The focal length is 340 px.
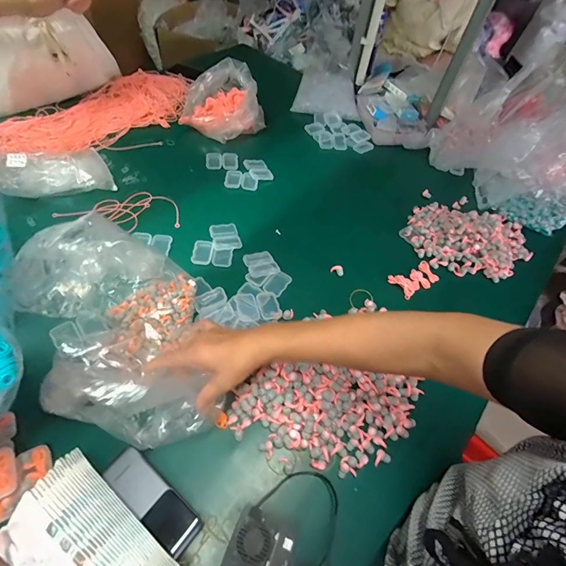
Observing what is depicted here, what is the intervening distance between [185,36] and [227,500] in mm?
1782

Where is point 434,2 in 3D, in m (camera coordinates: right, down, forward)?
(0.785, -1.454, 1.765)

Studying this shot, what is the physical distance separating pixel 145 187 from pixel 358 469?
27.61 inches

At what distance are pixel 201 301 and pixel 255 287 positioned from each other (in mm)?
101

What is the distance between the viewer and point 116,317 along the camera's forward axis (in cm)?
55.3

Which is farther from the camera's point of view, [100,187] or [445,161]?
[445,161]

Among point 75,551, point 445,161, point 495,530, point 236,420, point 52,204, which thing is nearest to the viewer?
point 495,530

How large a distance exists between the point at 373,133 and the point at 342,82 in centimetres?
24.9

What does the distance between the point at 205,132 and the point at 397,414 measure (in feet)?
2.678

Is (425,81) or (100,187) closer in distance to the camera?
(100,187)

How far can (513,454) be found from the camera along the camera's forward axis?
317 millimetres

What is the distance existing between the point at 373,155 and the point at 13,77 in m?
0.932

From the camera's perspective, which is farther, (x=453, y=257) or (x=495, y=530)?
(x=453, y=257)

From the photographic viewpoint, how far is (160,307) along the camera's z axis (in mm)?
542

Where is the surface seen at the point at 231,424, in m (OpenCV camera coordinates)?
(-0.074, 0.203, 0.491)

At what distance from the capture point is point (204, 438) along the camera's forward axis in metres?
0.476

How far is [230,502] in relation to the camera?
1.461ft

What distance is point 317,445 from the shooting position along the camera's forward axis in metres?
0.481

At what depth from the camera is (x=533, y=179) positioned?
0.804 meters

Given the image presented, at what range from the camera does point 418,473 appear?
0.492 meters

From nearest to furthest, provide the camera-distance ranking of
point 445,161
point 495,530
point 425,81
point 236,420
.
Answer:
point 495,530 < point 236,420 < point 445,161 < point 425,81

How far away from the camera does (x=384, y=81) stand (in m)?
1.088

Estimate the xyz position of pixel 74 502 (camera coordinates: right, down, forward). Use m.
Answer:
(-0.232, 0.244, 0.378)
